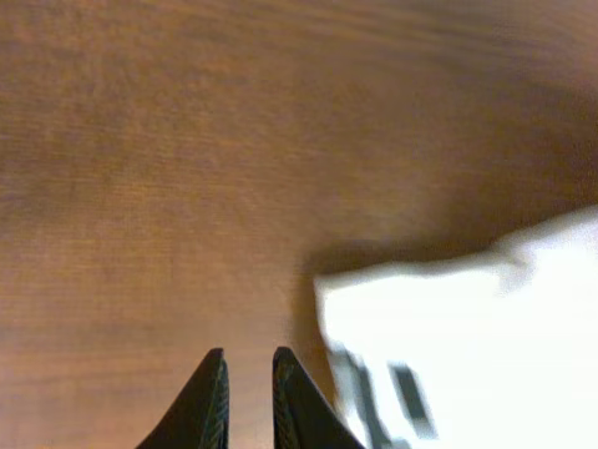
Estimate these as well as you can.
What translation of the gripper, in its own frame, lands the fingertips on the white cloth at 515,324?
Right by 12.7 cm, down by 5.6 cm, forward by 8.2 cm
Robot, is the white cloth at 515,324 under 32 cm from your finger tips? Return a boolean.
True
